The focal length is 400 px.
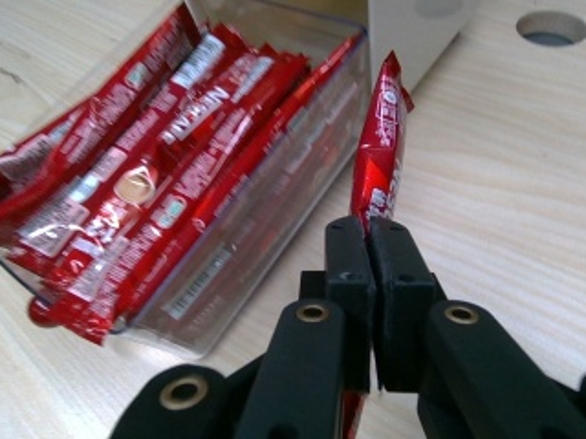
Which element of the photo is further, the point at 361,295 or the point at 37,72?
the point at 37,72

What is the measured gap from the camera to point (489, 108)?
0.246 m

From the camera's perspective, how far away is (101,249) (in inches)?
6.52

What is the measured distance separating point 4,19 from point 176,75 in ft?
1.188

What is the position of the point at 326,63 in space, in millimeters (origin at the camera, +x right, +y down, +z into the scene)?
(15, -67, 170)

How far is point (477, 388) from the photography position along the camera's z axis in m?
0.050

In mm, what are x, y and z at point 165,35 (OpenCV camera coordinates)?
(-65, -94, 208)

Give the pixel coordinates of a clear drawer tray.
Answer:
[238, 266]

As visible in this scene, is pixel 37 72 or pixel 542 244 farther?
pixel 37 72

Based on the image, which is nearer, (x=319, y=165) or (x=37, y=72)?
(x=319, y=165)

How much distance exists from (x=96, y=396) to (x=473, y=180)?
8.61 inches

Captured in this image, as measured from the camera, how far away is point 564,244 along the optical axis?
0.607ft

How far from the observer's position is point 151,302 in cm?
13.9

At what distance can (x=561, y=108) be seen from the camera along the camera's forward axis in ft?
0.770

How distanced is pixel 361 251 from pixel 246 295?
114 millimetres

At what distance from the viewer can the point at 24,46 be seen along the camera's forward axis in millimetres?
395

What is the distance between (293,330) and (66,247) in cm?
14.3

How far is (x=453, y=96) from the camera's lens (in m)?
0.258
